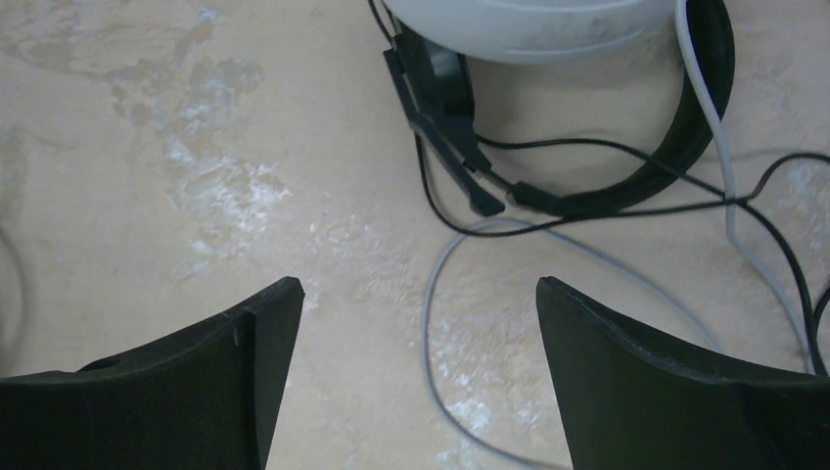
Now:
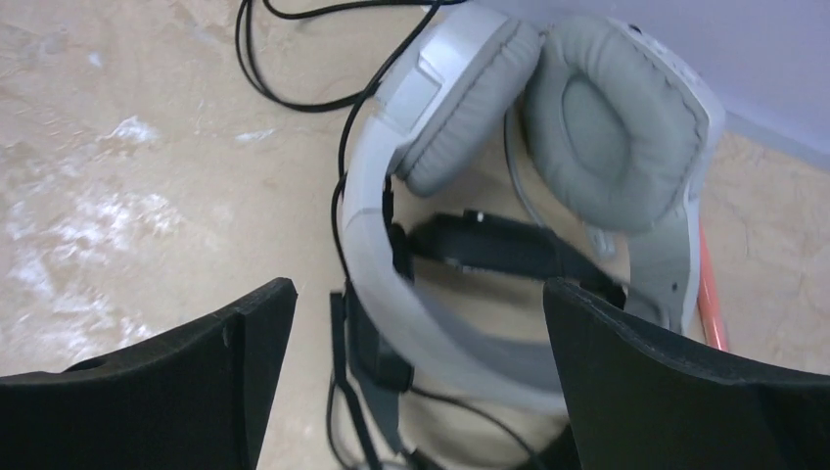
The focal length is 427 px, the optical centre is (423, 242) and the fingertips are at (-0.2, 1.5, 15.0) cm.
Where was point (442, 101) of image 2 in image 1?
out of view
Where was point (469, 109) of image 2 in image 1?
out of view
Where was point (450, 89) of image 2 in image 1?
out of view
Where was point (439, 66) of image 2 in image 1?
out of view
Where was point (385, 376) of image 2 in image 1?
[449, 100]
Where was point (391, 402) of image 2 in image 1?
[464, 126]
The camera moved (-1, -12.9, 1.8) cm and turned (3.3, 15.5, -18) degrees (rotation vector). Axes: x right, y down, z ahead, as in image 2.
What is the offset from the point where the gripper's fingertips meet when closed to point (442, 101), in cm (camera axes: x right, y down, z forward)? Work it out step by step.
Match in image 1: out of view, so can't triangulate
Depth by eye ≈ 17.1 cm
Right of the camera = (x - centre x) · depth / focal length = (442 - 423) · 17.1 / 427 = 0.8 cm
Down from the camera = (y - centre y) · depth / focal length = (101 - 242) · 17.1 / 427 = -5.6 cm
From the fingertips = (right, down, depth) - fingertips = (0.8, -5.6, 17.1) - (-0.2, 1.5, 15.0) = (1.0, -7.1, 2.1) cm
Between the fingers? no
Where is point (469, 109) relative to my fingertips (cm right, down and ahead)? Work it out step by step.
Match in image 1: out of view, so can't triangulate
Depth by eye ≈ 17.6 cm
Right of the camera = (x - centre x) · depth / focal length = (469 - 423) · 17.6 / 427 = 1.9 cm
Down from the camera = (y - centre y) · depth / focal length = (109 - 242) · 17.6 / 427 = -5.5 cm
From the fingertips = (right, down, depth) - fingertips = (1.9, -5.5, 17.6) - (-0.2, 1.5, 15.0) = (2.1, -7.0, 2.6) cm
Between the fingers? no
